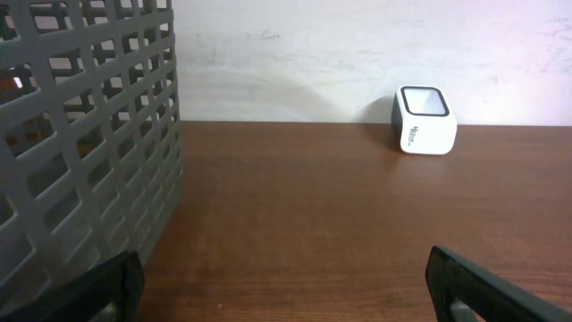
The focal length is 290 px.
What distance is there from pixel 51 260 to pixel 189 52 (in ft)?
1.670

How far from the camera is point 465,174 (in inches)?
17.96

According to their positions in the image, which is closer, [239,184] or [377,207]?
[377,207]

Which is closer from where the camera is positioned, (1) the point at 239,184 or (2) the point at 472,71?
(1) the point at 239,184

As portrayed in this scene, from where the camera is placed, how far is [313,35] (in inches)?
21.95

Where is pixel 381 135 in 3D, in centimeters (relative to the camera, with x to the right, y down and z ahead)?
(18.6, -5.2, 57.8)

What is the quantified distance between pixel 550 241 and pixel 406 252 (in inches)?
6.97

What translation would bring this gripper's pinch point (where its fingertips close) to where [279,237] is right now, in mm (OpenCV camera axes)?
(-9, 54, 243)

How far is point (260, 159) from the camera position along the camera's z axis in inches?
19.47

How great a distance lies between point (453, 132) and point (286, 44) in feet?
1.131

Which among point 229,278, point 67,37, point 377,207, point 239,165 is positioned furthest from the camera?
point 239,165

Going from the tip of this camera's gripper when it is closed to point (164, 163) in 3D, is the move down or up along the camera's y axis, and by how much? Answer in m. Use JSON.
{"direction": "up", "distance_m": 0.032}

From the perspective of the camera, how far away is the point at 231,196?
0.405 meters

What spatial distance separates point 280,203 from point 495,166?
0.370 meters

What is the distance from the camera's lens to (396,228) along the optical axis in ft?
1.153

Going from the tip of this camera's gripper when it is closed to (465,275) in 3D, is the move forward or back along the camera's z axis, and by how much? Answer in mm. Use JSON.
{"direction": "back", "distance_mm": 20}

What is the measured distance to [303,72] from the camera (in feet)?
1.947

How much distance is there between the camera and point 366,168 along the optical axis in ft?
1.543

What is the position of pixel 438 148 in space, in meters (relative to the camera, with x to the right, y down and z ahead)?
(0.260, -0.022, 0.499)

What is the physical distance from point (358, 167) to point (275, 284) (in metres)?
0.254

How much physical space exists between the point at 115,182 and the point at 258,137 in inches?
14.35

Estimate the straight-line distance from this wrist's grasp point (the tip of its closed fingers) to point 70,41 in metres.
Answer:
0.161

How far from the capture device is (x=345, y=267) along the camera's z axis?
301 millimetres

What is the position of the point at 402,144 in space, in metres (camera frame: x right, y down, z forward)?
(0.201, -0.030, 0.506)

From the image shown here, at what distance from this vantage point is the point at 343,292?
275 mm

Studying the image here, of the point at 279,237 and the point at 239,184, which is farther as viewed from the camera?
the point at 239,184

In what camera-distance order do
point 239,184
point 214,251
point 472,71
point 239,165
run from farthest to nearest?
point 472,71, point 239,165, point 239,184, point 214,251
